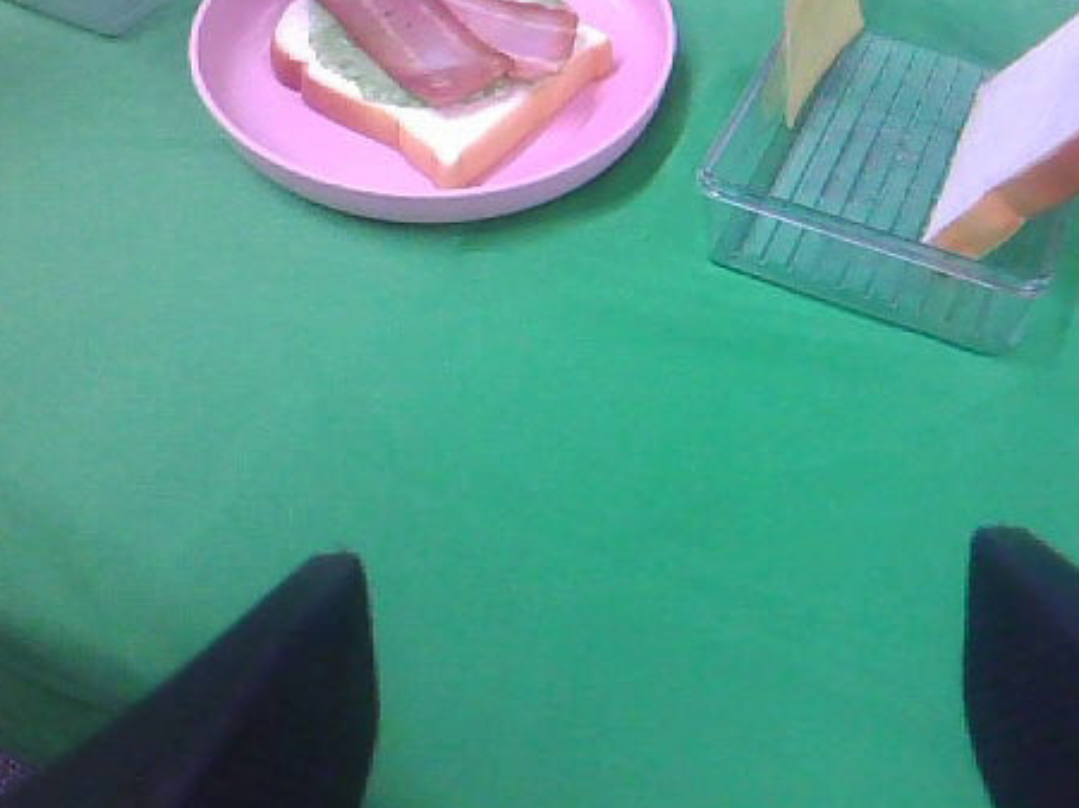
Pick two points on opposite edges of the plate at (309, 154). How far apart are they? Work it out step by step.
Physical size ≈ 20.1 cm
Edge pixels: (190, 57), (673, 57)
Size in pixels = 673 - 190 = 483 px
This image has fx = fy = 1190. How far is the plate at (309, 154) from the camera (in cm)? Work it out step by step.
Depth = focal length × physical size / size in pixels = 1190 × 20.1 / 483 = 49.5 cm
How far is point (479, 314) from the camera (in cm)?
45.3
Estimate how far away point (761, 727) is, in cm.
35.7
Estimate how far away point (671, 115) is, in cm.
53.2
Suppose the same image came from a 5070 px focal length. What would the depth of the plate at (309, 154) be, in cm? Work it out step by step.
Depth = focal length × physical size / size in pixels = 5070 × 20.1 / 483 = 211.0 cm
